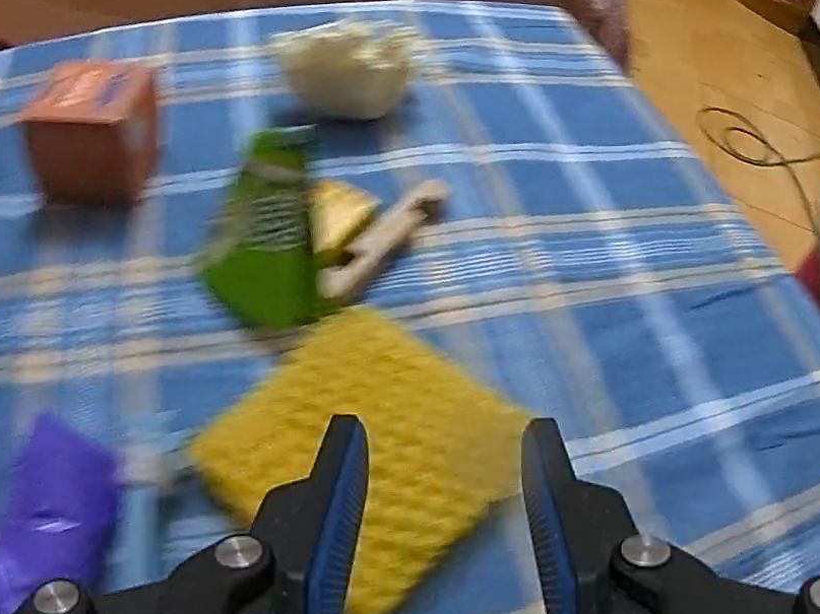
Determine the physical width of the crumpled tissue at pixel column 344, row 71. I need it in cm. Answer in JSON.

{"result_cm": 6.5}

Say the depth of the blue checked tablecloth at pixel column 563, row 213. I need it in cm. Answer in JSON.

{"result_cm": 27.5}

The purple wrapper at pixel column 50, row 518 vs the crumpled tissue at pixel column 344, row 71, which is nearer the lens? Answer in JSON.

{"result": "purple wrapper"}

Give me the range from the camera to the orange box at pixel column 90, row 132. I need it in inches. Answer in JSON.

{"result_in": 8.0}

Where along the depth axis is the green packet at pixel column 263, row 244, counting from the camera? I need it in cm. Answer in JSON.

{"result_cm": 20.0}

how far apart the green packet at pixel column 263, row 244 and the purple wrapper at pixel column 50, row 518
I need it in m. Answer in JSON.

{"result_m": 0.111}

